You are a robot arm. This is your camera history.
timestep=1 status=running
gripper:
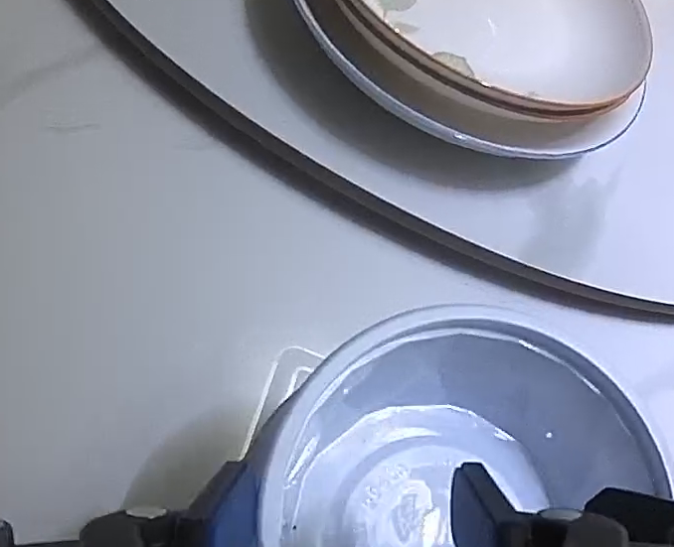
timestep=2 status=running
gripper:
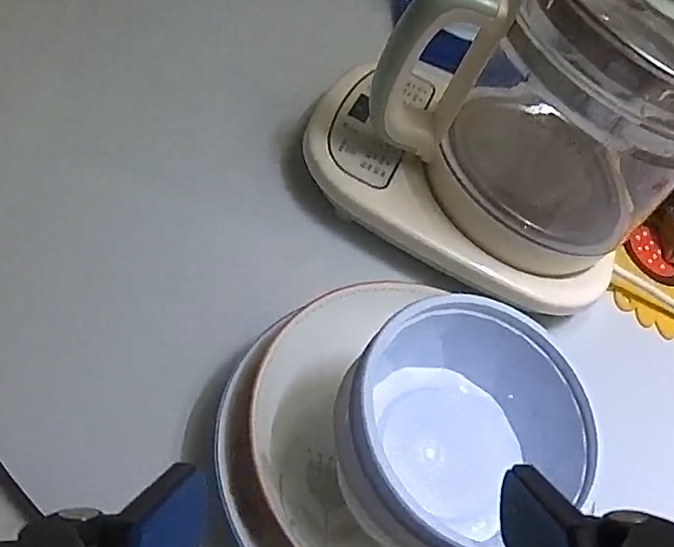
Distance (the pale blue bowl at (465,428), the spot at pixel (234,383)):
11.5 cm
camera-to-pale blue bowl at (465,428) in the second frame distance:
35.7 cm
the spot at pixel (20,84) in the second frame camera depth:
48.4 cm
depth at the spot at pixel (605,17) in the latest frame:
35.4 cm
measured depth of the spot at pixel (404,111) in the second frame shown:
46.3 cm
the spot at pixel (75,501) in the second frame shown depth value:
33.0 cm
